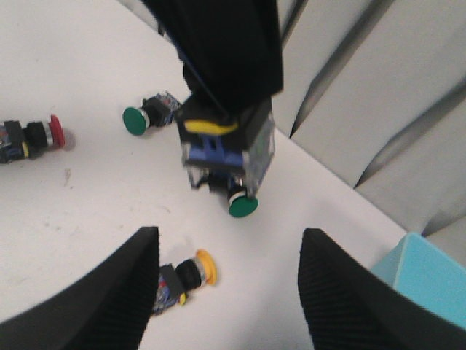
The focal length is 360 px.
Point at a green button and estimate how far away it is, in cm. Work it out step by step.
Position in the image: (135, 122)
Edges: (128, 107), (141, 134)
Size in the image = √((141 - 128)² + (134 - 107)²) = 30 px
True size ≈ 3.8 cm
Distance = focal length · true size / size in the image = 360 · 3.8 / 30 = 45.6 cm
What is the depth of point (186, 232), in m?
0.415
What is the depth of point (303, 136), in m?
0.563
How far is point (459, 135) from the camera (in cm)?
41.5
